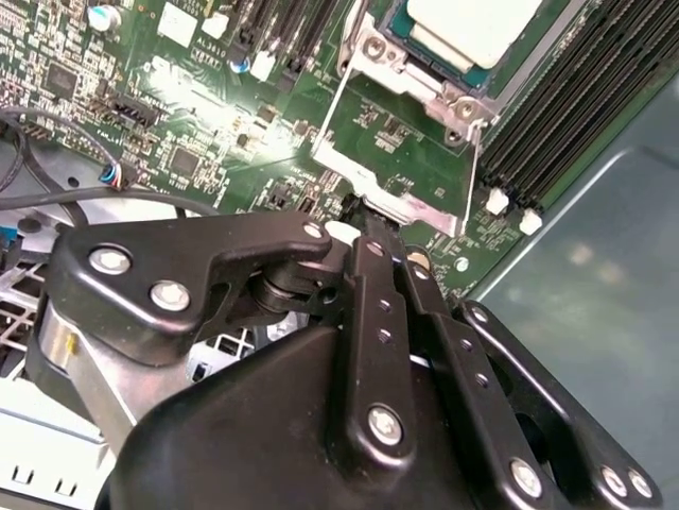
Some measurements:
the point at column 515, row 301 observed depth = 0.205 metres
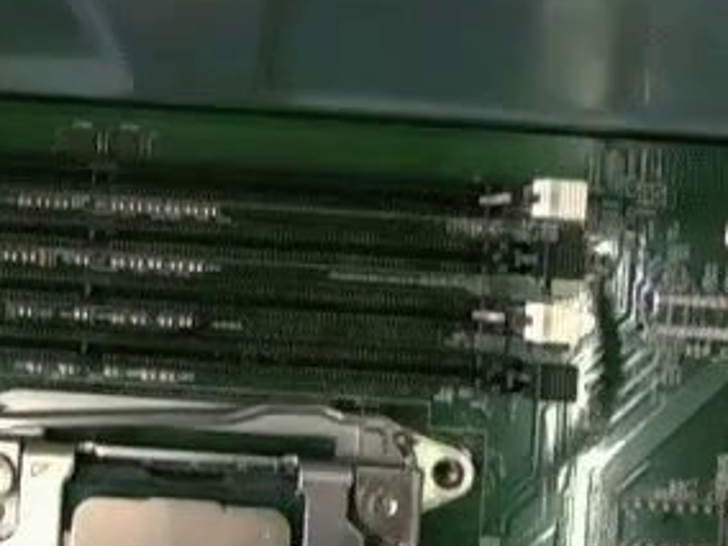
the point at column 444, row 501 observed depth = 0.192 metres
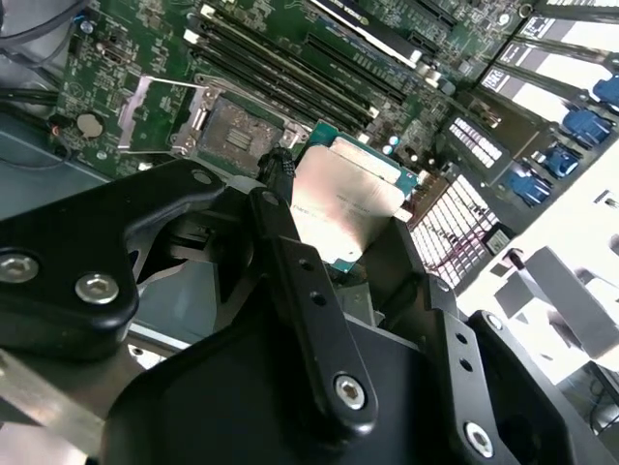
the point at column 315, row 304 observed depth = 0.080 metres
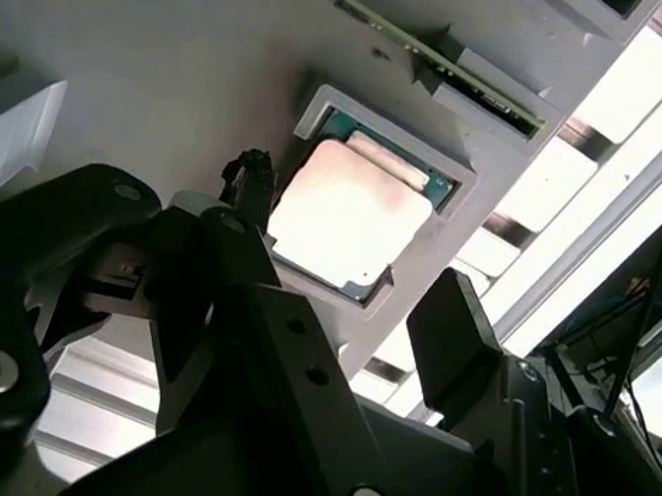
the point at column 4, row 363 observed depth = 0.064 metres
